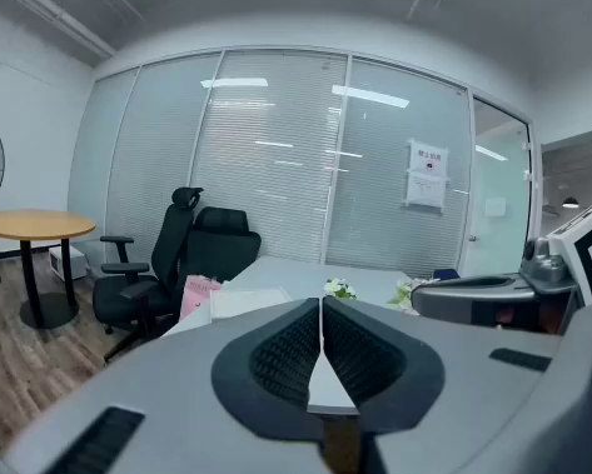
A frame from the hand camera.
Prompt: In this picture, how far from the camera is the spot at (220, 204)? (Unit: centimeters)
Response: 134.0 cm

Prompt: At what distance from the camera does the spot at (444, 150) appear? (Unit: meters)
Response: 1.093 m

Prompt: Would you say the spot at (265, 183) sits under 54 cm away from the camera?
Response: Nope

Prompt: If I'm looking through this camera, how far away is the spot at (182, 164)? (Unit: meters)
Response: 1.350 m

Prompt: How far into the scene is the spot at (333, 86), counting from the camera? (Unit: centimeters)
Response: 113.4 cm

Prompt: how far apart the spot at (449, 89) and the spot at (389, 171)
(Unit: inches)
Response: 41.7 in

